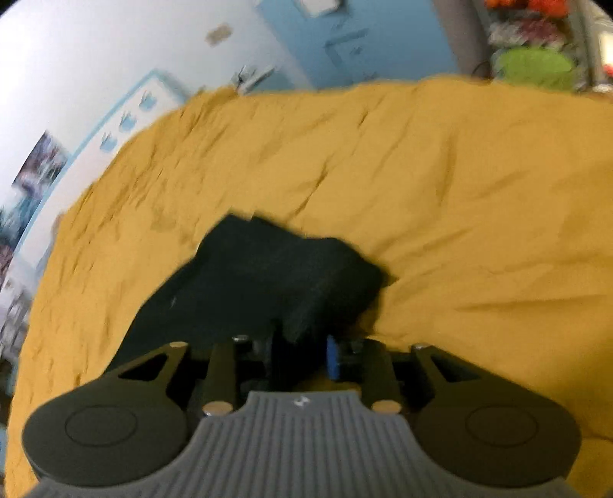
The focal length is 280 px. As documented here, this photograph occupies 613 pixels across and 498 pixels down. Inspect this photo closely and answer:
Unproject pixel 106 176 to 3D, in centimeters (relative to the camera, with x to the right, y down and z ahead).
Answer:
(-88.2, -36.0, 105.2)

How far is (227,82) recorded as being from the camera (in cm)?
153.0

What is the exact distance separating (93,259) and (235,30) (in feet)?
5.350

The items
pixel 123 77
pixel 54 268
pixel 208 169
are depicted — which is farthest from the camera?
pixel 123 77

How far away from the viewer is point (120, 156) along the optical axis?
1.098 meters

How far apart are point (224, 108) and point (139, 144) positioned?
1.565ft

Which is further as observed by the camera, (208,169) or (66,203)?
(66,203)

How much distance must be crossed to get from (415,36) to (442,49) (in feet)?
0.464

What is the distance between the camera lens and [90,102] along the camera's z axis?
1160 millimetres

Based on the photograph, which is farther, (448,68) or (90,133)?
(90,133)

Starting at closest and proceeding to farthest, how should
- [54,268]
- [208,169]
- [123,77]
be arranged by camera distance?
1. [208,169]
2. [54,268]
3. [123,77]

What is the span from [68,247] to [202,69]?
1282 mm

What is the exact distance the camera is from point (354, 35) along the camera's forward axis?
1.166m

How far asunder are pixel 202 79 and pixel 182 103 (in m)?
0.220

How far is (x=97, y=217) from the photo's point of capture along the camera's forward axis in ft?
3.075

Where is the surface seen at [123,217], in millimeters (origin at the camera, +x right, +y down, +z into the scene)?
(-523, -112, 727)

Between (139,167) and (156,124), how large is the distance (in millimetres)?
249

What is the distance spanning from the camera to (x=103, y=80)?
1.144 metres

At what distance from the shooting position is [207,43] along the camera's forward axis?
4.467ft

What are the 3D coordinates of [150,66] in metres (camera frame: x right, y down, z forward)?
(-0.888, -1.128, 1.255)

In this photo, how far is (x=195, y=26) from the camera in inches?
49.98

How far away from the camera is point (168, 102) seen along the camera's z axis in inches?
53.34
